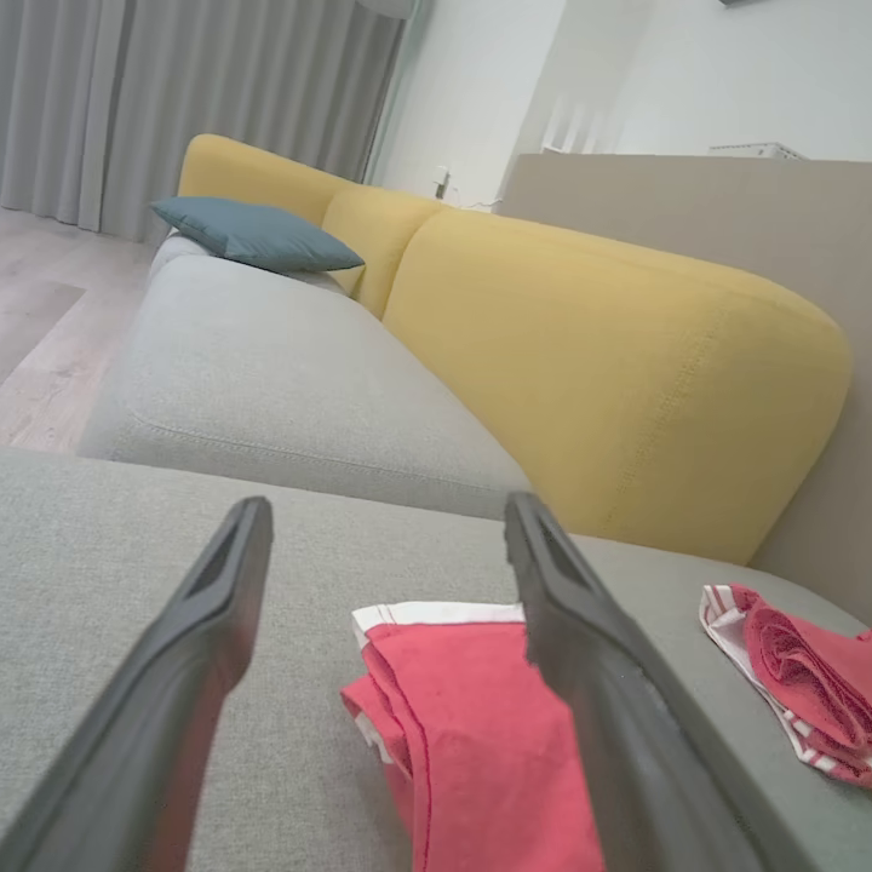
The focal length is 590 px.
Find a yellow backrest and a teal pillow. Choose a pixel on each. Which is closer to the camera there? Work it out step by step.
Yellow backrest: pixel (650, 371), depth ≈ 71.9 cm
Teal pillow: pixel (252, 234), depth ≈ 162.1 cm
Depths: 71.9 < 162.1
Answer: yellow backrest
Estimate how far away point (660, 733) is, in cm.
6.1
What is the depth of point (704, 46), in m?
1.529
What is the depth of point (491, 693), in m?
0.247
